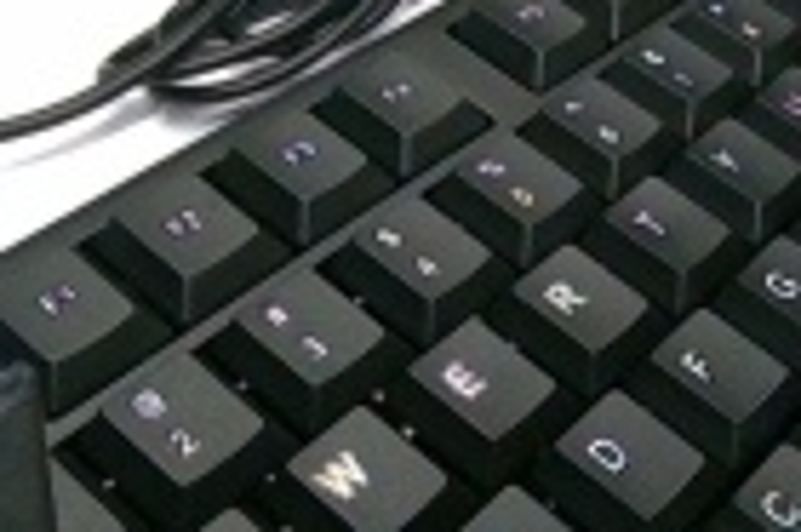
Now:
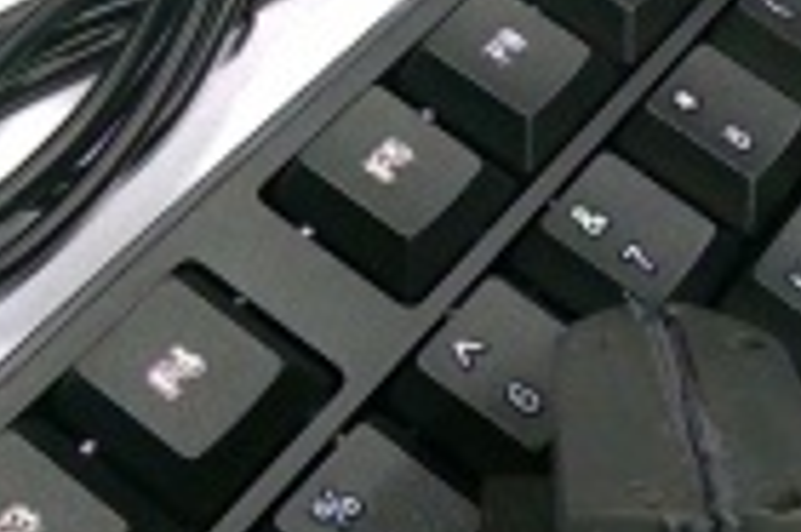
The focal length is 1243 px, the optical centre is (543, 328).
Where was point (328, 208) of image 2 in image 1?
[491, 37]
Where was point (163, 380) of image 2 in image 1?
[391, 95]
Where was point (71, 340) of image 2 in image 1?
[332, 79]
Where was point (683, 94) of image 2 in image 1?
[717, 5]
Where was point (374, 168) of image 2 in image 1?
[523, 15]
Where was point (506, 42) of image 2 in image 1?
out of view
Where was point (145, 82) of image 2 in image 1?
out of view
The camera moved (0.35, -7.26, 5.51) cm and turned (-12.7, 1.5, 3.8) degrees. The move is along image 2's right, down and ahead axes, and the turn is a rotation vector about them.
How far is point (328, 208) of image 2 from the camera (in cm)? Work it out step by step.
Same point in image 1: (491, 37)
Lens distortion: small
Without the rotation = (491, 37) rotated by (12.7, -1.5, -3.8) degrees = (422, -270)
Disparity in y = -270 - 208 = -478 px
Pixels from centre = -270 - 328 = -598 px
Depth = (focal length × move down - pixels from centre × move ahead) / disparity = (1243 × (-7.26) - (-598) × 5.51) / (-478) = (-9024.18 - (-3294.98)) / (-478) = -5729.2 / (-478) = 12.0 cm
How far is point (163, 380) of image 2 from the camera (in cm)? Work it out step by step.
Same point in image 1: (391, 95)
Lens distortion: small
Without the rotation = (391, 95) rotated by (12.7, -1.5, -3.8) degrees = (320, -196)
Disparity in y = -196 - 380 = -576 px
Pixels from centre = -196 - 328 = -524 px
Depth = (focal length × move down - pixels from centre × move ahead) / disparity = (1243 × (-7.26) - (-524) × 5.51) / (-576) = (-9024.18 - (-2887.24)) / (-576) = -6136.94 / (-576) = 10.7 cm
